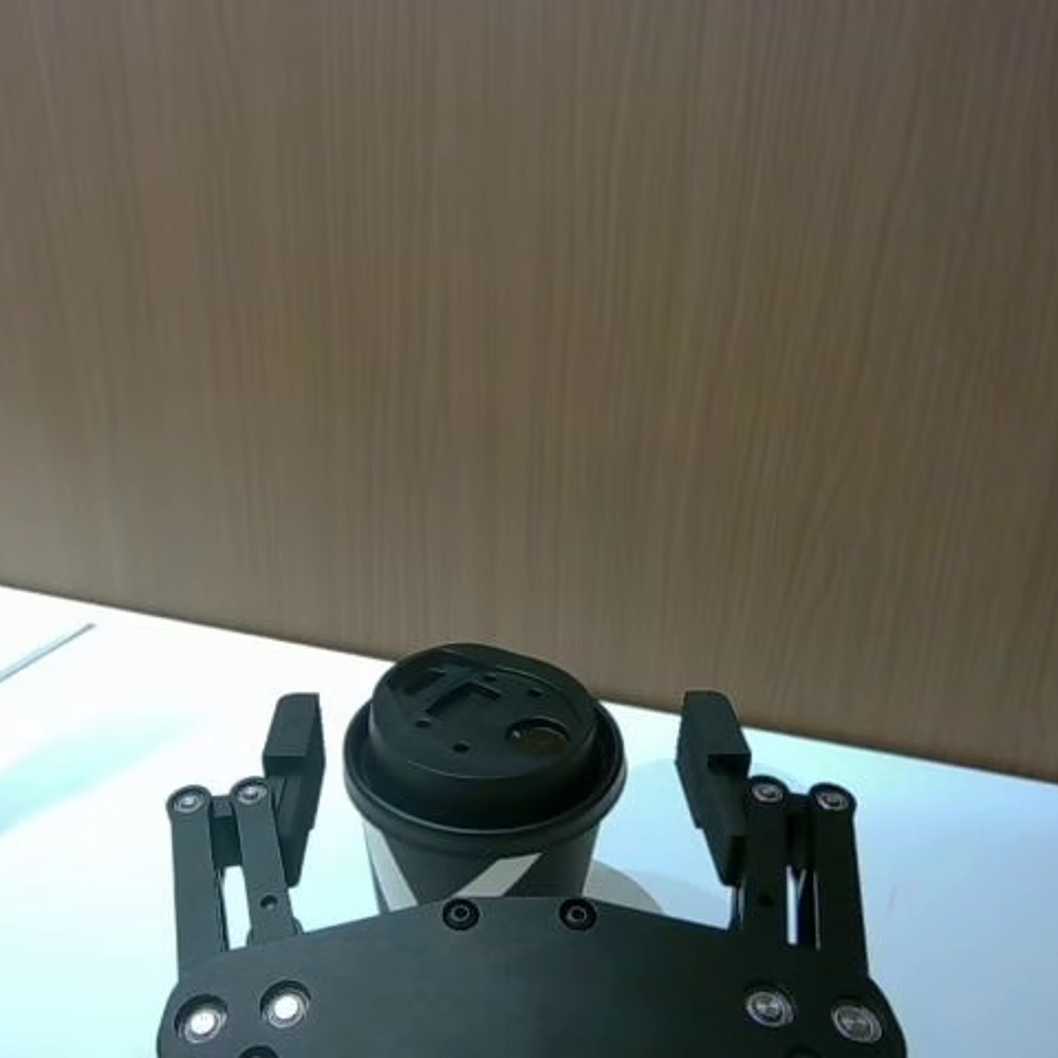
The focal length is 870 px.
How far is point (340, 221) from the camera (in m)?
0.430
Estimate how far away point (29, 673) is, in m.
0.499
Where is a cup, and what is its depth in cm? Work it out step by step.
Pixel: (483, 761)
Edge pixels: (347, 783), (622, 760)
Size in the image = √((622 − 347)² + (783 − 760)²) = 276 px
Real size ≈ 8.6 cm
Distance = focal length × real size / size in the image = 870 × 8.6 / 276 = 27.1 cm
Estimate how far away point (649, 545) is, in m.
0.443
